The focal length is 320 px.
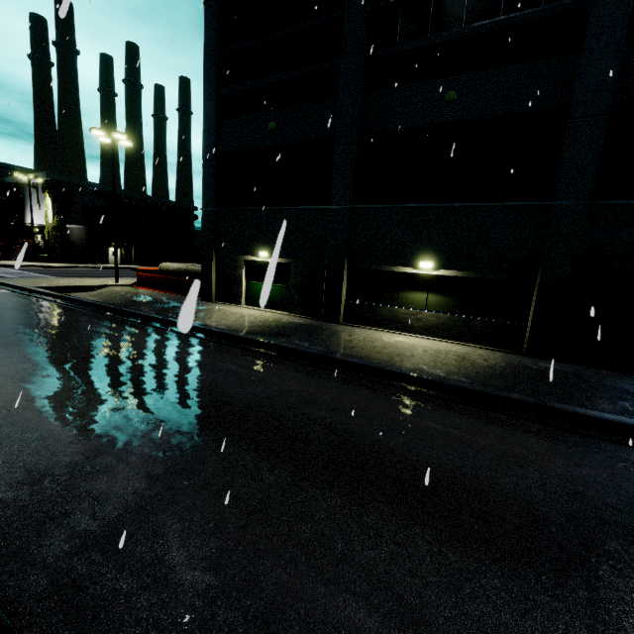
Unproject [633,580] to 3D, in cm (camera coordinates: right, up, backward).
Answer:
(306, -254, -306)

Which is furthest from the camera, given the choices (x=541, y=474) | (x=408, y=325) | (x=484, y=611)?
(x=408, y=325)

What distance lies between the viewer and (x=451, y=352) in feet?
35.4

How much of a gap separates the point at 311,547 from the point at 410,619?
40.0 inches

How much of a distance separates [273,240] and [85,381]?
10.9 m

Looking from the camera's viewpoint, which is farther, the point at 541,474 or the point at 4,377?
the point at 4,377

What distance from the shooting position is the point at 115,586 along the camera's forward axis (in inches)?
104

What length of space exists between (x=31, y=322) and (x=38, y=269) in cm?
2792

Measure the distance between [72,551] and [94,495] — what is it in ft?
2.42

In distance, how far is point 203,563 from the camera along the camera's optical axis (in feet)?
9.55

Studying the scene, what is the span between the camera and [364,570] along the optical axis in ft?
9.71

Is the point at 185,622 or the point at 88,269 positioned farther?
the point at 88,269

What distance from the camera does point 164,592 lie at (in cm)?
263

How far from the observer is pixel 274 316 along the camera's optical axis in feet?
49.4

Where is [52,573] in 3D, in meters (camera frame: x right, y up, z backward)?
(-2.28, -2.20, -2.72)

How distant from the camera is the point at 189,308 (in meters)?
0.70

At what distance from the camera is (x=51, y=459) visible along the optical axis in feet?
13.6

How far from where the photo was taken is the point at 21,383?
6.28m

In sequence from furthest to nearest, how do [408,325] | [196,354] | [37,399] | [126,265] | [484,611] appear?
[126,265]
[408,325]
[196,354]
[37,399]
[484,611]

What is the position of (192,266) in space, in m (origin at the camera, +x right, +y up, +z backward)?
(-8.12, 3.27, -20.70)

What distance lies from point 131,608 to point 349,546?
1.92 m

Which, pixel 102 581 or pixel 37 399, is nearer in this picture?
pixel 102 581

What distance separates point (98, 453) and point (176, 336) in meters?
6.68
